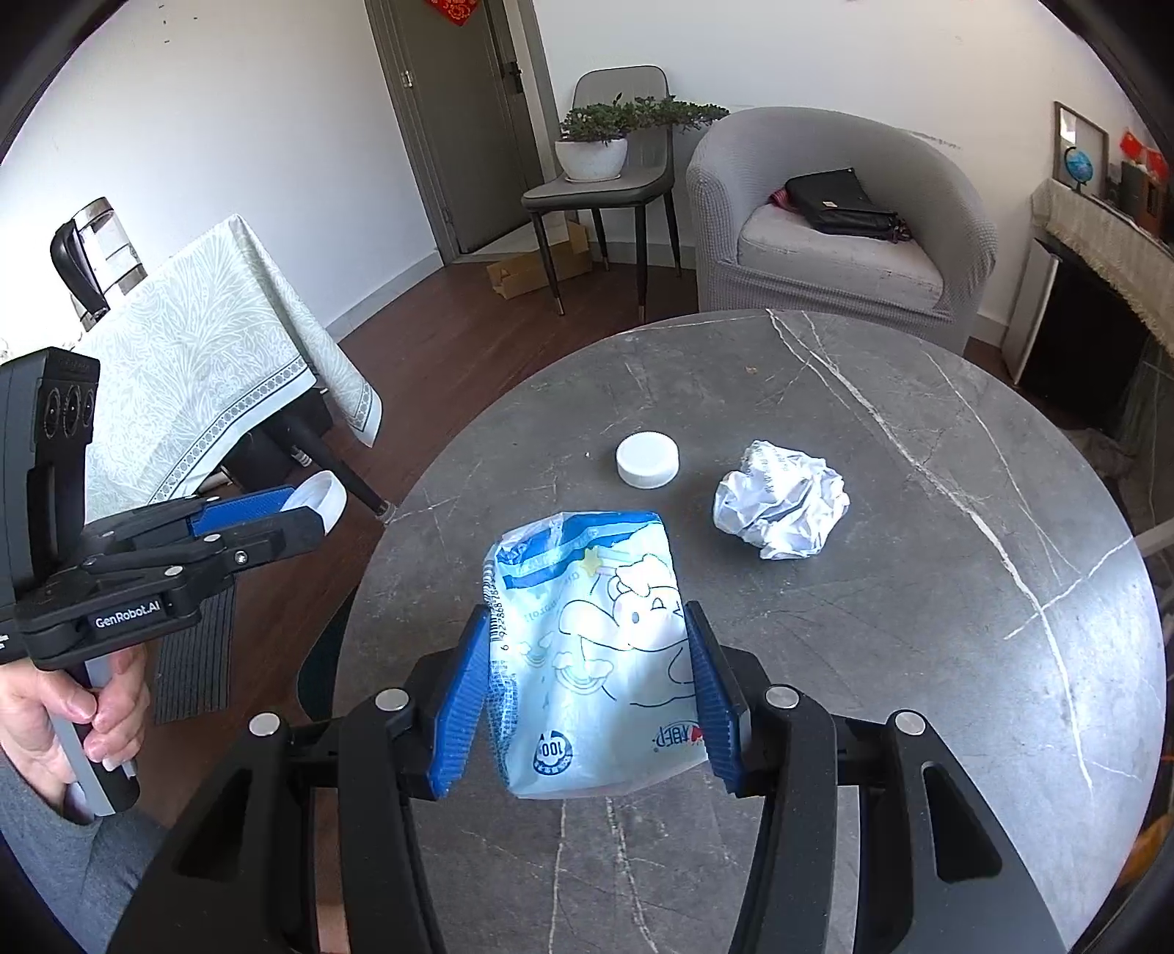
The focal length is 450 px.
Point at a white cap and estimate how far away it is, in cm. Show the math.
Location: (648, 459)
Edge pixels: (615, 460), (679, 460)
Size in the image = 679 - 615 = 64 px
True size ≈ 3.1 cm
Distance = focal length · true size / size in the image = 450 · 3.1 / 64 = 21.8 cm
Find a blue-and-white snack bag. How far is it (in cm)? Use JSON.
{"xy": [595, 646], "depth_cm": 10.9}
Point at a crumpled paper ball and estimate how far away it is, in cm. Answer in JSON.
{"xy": [782, 507], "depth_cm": 16.3}
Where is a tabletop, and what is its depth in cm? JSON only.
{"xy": [918, 661], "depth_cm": 13.7}
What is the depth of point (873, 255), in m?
0.727
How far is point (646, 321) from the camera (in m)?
1.324
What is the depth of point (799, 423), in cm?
23.1
